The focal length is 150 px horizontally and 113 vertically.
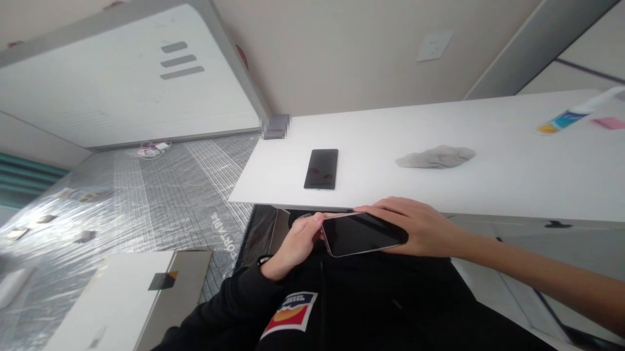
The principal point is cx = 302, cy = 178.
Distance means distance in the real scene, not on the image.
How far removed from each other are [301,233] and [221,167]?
68.7 cm

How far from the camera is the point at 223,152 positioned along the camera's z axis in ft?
2.749

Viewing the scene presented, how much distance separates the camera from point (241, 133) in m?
0.909

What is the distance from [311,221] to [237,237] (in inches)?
15.21

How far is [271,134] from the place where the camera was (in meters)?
0.532

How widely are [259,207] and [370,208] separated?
439 millimetres

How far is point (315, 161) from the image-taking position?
1.302ft

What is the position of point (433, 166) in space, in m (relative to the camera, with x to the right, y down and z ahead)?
(0.279, -0.033, 0.330)

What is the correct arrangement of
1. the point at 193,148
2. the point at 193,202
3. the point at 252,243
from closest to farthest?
the point at 252,243, the point at 193,202, the point at 193,148

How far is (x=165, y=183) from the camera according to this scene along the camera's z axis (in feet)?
2.565

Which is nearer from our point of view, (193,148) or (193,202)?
(193,202)

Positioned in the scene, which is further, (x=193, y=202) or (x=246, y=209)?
(x=193, y=202)

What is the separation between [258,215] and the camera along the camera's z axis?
56.7cm

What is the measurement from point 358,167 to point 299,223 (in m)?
0.235

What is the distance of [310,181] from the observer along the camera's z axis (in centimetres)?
37.0

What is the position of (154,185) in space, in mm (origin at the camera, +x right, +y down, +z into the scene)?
(-754, 49, 789)

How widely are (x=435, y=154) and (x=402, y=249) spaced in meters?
0.288

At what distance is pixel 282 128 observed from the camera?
1.750 feet

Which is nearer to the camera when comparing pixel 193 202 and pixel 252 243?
pixel 252 243

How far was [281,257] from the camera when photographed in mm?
233

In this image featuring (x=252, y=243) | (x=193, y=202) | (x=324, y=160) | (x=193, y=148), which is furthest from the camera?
(x=193, y=148)

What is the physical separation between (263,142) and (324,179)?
299mm

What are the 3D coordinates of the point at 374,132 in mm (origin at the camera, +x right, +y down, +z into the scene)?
(199, -168, 429)
